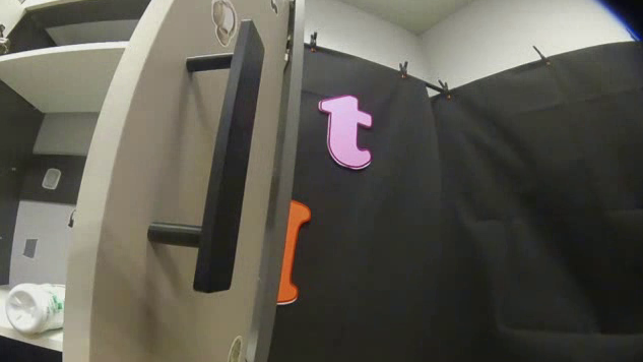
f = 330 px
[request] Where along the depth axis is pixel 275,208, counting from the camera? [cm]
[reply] 35.8 cm
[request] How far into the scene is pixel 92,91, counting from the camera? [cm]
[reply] 48.2 cm
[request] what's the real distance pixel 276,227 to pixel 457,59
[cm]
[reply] 211.4 cm
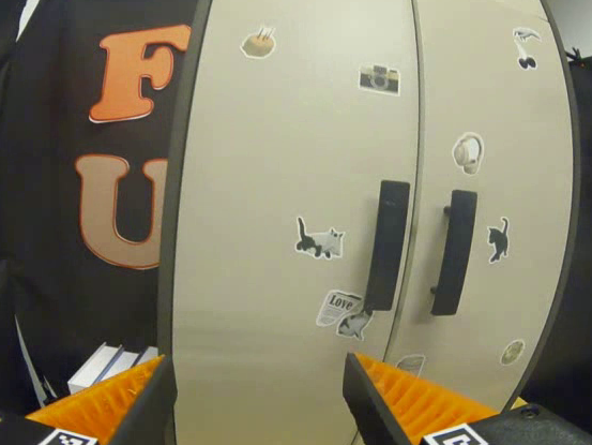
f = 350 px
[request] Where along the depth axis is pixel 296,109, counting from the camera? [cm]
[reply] 34.3 cm
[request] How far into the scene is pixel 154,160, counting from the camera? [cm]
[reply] 75.9 cm
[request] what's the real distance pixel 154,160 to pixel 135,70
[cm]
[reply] 29.6 cm
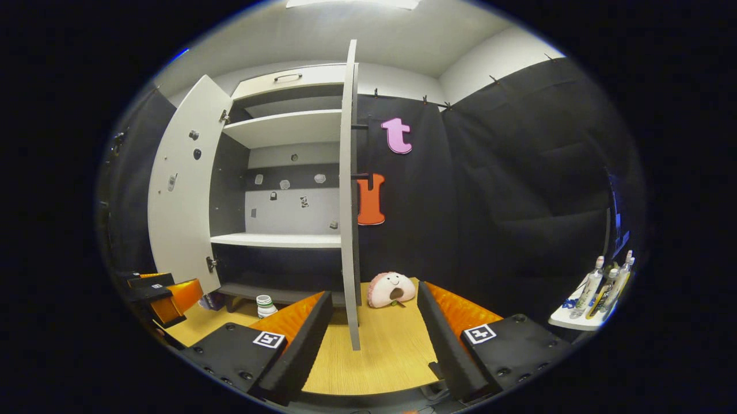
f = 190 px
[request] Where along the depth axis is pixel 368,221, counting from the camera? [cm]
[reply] 95.8 cm
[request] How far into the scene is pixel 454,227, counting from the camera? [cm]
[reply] 105.6 cm
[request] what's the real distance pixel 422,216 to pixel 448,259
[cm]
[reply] 36.3 cm
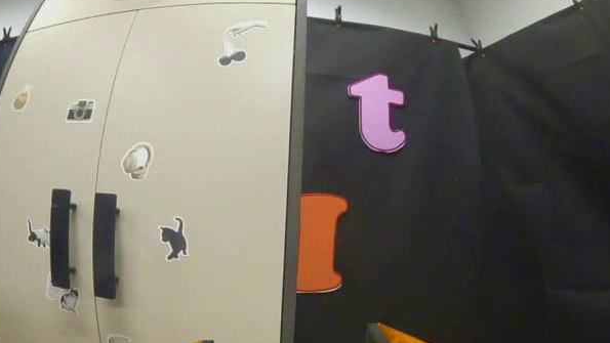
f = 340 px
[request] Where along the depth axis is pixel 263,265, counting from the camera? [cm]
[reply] 39.9 cm
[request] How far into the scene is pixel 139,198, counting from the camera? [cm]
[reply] 38.5 cm
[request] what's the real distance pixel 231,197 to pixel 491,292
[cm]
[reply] 94.8 cm
